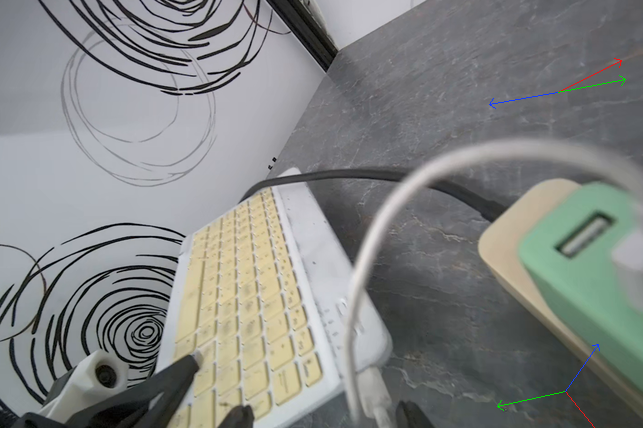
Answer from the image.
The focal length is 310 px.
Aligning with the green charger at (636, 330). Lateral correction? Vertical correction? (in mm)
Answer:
right: 57mm and up: 49mm
